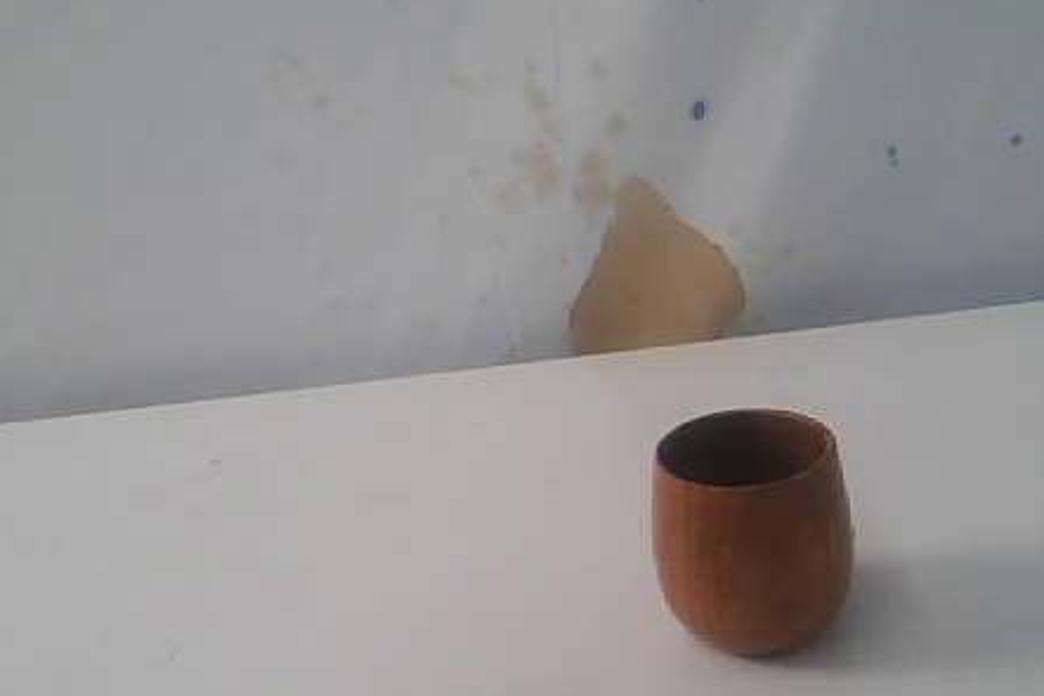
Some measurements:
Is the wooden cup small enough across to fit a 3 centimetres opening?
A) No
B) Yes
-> A
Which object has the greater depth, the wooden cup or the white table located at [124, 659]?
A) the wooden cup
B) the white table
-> B
